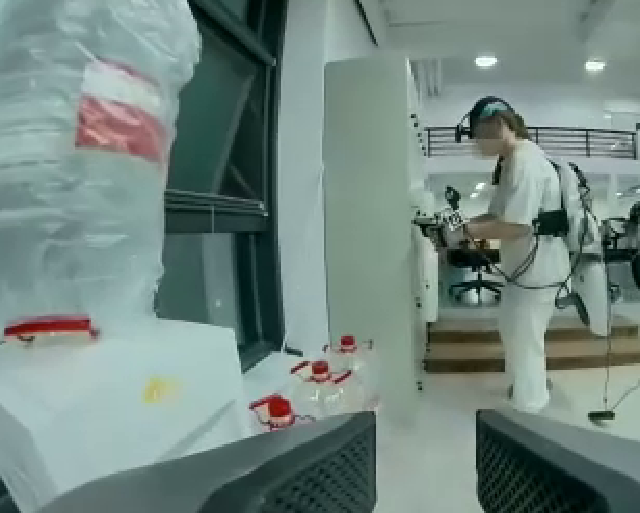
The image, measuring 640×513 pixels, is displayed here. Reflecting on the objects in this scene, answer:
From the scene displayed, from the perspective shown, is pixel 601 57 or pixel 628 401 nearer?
pixel 628 401

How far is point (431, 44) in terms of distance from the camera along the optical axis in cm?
268.5

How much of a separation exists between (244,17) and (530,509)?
2315 millimetres

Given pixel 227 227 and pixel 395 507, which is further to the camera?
pixel 227 227

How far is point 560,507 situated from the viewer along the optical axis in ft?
0.162

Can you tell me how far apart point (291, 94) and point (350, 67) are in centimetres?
35.0

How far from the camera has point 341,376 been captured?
1123mm

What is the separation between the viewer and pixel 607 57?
210.0 centimetres

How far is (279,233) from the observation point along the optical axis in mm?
1748

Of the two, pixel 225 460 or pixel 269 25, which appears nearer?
pixel 225 460

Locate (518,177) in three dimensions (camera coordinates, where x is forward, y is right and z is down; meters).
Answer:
(1.157, 0.841, -0.361)

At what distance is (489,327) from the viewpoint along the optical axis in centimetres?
234.2

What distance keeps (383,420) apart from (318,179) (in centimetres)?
128.9

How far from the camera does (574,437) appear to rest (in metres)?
0.062

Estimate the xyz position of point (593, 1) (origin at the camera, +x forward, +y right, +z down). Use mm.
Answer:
(1596, 2155, -2361)

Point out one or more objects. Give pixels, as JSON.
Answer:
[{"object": "dispenser", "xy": [107, 399]}]

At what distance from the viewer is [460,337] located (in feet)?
7.685

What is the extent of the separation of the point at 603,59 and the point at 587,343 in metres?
3.138
